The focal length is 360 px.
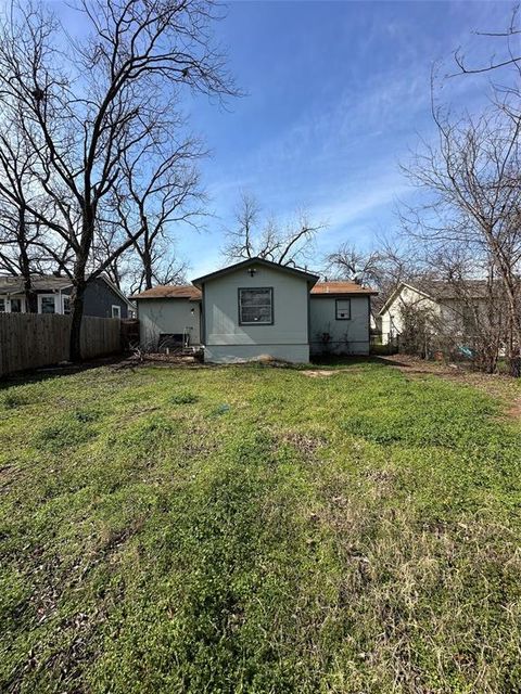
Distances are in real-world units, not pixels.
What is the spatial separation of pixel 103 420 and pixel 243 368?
5.50 m

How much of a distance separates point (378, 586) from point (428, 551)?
48 centimetres

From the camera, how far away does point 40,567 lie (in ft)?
8.09

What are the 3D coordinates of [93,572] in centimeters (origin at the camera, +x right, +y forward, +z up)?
(-111, 240, -150)

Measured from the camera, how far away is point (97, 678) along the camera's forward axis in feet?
5.61

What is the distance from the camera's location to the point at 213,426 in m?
5.09

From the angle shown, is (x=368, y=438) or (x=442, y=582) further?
(x=368, y=438)

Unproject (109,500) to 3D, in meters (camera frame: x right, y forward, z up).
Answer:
(-1.35, 3.21, -1.37)

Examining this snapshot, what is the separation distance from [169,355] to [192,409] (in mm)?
9474

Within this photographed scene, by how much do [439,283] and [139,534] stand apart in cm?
1185

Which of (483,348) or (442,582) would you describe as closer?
(442,582)

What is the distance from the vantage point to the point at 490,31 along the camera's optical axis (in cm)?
263

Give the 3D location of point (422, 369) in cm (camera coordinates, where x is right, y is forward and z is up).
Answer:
(495, 1100, -68)

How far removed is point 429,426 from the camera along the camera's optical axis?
466 cm

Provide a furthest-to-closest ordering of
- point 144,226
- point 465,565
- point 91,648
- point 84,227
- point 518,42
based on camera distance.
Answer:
1. point 144,226
2. point 84,227
3. point 518,42
4. point 465,565
5. point 91,648

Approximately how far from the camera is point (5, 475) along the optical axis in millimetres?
3824

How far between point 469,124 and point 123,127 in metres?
11.4

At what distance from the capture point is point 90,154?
1226cm

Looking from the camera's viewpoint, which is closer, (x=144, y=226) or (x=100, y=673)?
(x=100, y=673)

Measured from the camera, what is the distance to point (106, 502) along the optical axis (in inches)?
125

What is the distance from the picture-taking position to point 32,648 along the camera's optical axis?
188cm

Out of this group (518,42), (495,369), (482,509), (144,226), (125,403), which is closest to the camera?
(482,509)

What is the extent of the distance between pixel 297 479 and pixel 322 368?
26.2ft
